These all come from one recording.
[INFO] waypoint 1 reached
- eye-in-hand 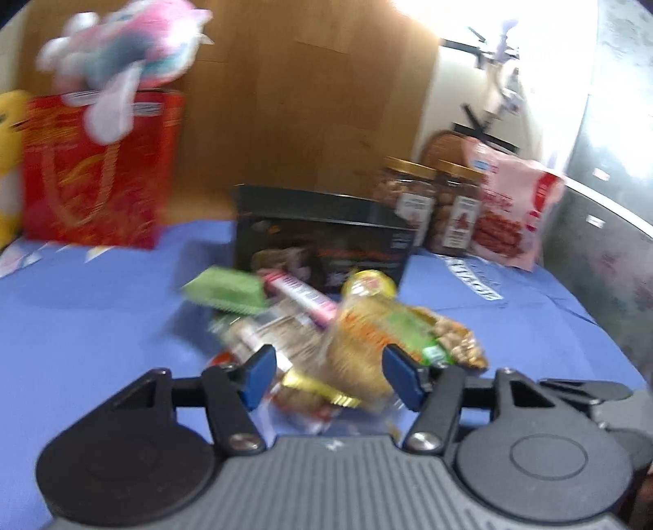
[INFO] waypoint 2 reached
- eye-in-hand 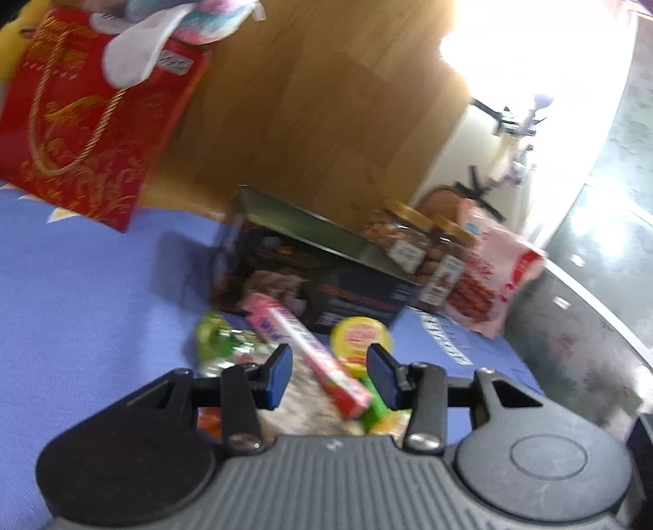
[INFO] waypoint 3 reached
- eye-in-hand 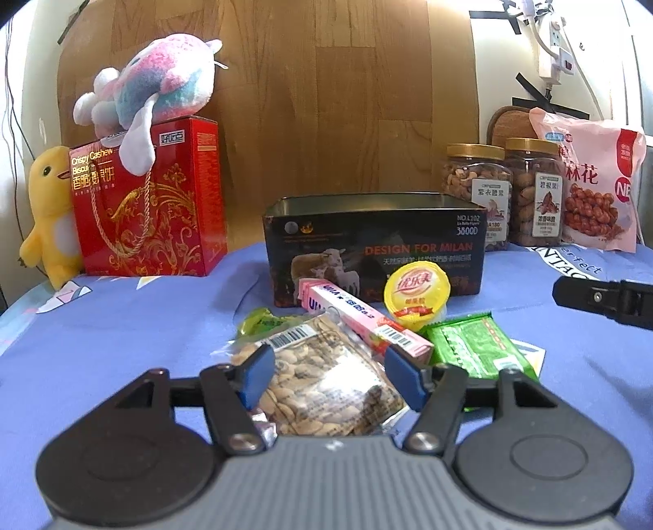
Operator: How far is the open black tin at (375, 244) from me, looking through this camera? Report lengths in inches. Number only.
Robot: 9.9
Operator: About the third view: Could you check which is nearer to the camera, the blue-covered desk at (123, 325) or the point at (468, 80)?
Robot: blue-covered desk at (123, 325)
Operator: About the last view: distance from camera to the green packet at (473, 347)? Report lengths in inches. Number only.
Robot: 6.8
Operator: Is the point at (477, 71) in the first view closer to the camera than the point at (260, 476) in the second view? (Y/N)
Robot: N
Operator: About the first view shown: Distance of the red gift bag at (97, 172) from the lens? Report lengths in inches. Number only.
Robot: 10.0
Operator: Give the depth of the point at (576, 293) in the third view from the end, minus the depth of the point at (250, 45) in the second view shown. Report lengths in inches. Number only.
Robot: 11.0
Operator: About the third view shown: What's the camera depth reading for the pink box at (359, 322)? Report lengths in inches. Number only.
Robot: 7.9
